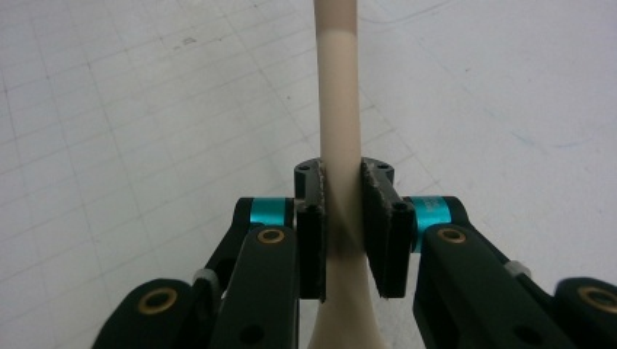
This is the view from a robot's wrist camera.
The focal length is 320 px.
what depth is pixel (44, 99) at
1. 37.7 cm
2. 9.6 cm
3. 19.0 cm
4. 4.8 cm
3
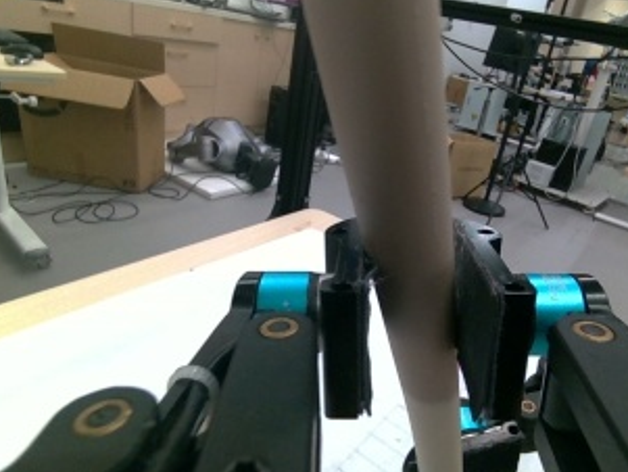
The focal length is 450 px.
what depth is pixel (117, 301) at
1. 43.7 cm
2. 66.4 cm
1
